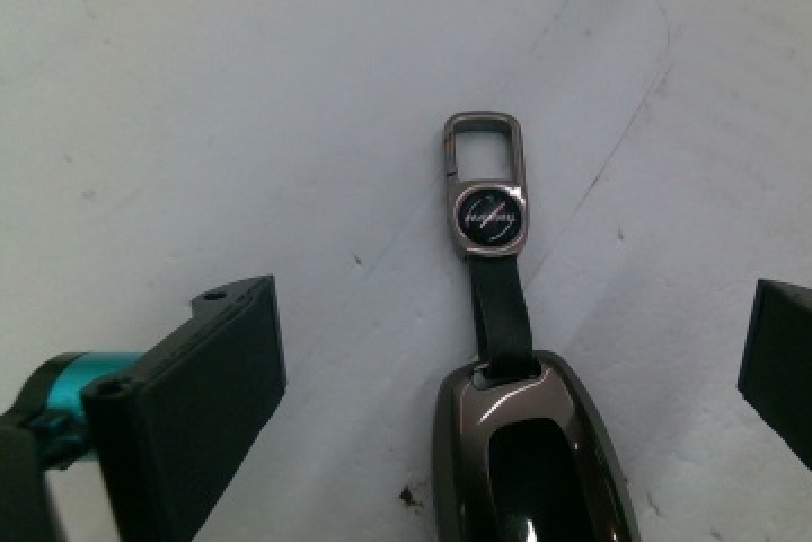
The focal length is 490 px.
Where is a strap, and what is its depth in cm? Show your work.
Location: (504, 333)
Opposite edges: (488, 259), (512, 379)
Apparent size = √((512 - 488)² + (379 - 259)²) = 122 px
True size ≈ 3.0 cm
Distance from the camera = focal length × true size / apparent size = 490 × 3.0 / 122 = 12.0 cm
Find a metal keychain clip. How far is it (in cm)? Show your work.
Location: (488, 202)
Opposite edges: (448, 186), (525, 181)
Apparent size = √((525 - 448)² + (186 - 181)²) = 77 px
True size ≈ 2.1 cm
Distance from the camera = focal length × true size / apparent size = 490 × 2.1 / 77 = 13.4 cm
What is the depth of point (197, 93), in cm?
13.4
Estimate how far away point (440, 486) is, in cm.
10.4
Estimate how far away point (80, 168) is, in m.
0.126
